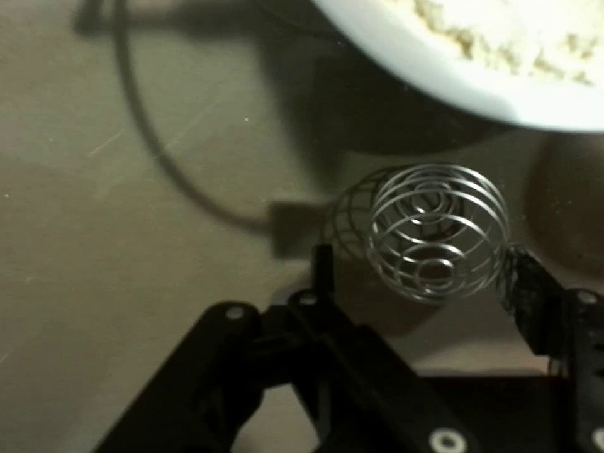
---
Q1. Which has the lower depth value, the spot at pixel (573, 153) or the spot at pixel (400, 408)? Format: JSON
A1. {"answer": "spot at pixel (400, 408)"}

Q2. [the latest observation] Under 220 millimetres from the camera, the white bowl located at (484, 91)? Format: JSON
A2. {"answer": true}

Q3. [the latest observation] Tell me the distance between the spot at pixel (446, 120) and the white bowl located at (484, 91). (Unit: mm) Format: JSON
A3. {"answer_mm": 69}

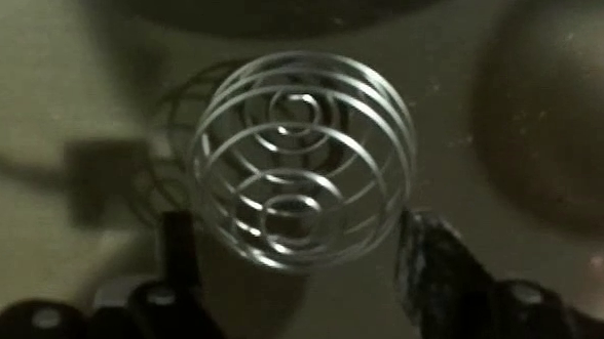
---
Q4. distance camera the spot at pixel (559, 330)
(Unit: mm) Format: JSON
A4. {"answer_mm": 122}

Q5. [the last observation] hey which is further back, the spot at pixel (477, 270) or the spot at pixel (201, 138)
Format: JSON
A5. {"answer": "spot at pixel (201, 138)"}

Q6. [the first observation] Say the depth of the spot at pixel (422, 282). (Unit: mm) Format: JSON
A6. {"answer_mm": 212}

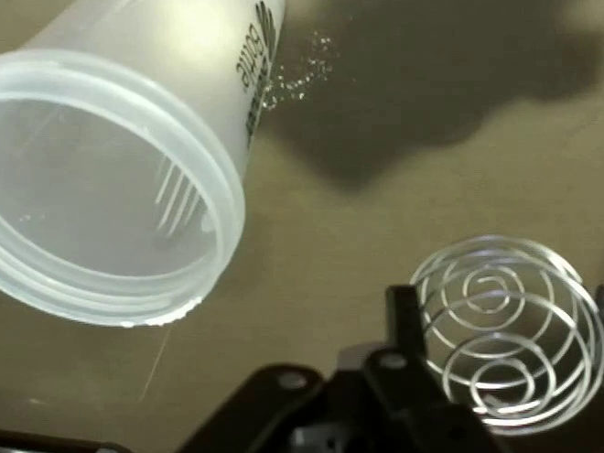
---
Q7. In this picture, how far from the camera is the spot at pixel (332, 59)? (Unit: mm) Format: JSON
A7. {"answer_mm": 368}

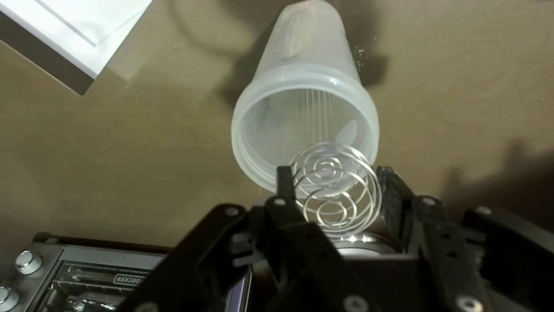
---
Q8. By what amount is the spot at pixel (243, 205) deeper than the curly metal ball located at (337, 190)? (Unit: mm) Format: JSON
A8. {"answer_mm": 318}

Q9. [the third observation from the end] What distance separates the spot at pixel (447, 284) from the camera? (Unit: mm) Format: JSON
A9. {"answer_mm": 150}

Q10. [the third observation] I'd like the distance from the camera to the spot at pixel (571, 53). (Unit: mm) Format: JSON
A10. {"answer_mm": 345}

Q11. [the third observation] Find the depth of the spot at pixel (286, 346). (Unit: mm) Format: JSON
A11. {"answer_mm": 526}

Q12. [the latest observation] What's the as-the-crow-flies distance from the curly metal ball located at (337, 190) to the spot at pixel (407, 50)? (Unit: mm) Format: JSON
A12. {"answer_mm": 205}

